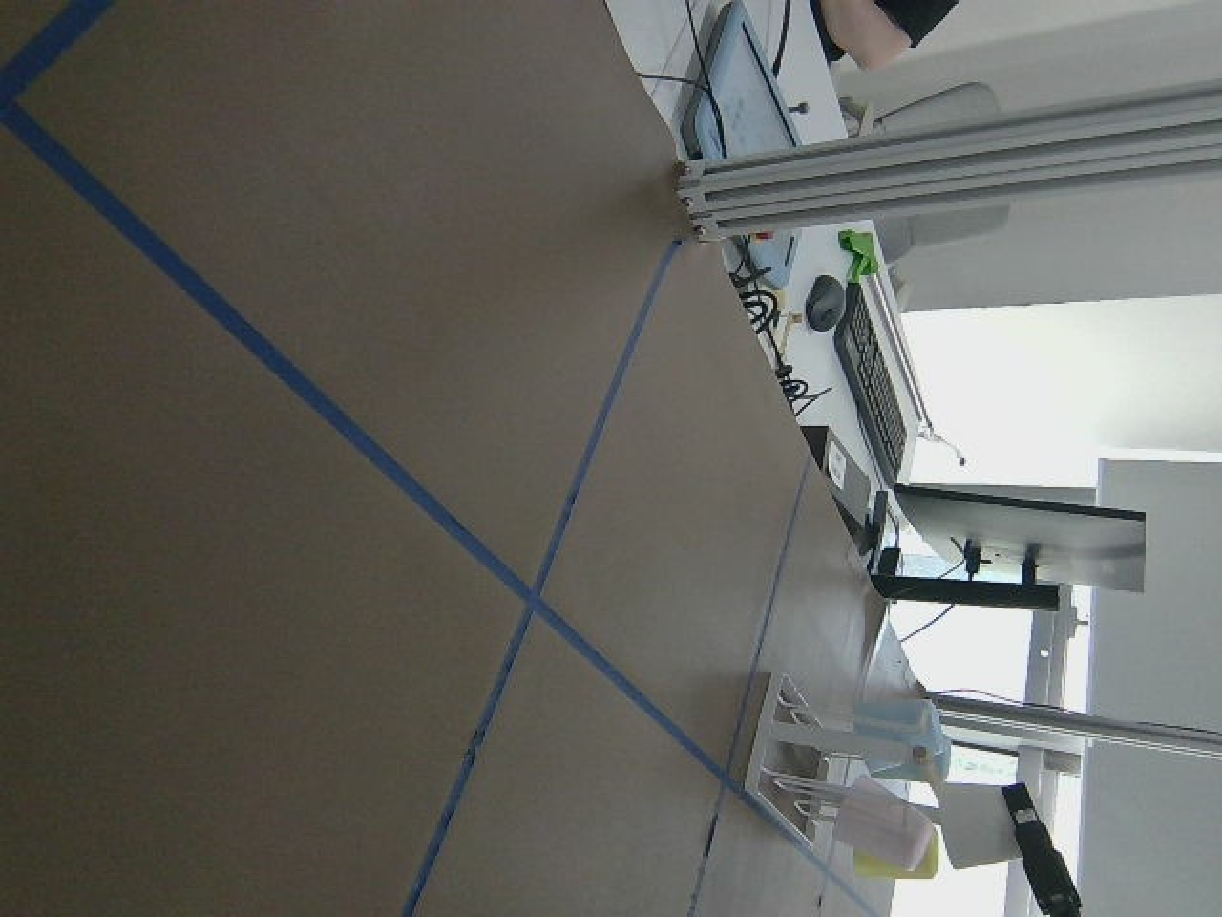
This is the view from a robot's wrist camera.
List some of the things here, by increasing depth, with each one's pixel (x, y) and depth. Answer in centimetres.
- black computer monitor: [747, 111]; 106.7 cm
- black computer monitor: [1024, 539]; 130.8 cm
- black box: [848, 484]; 133.1 cm
- black computer mouse: [825, 302]; 134.5 cm
- black keyboard: [856, 344]; 150.5 cm
- green object: [862, 245]; 152.4 cm

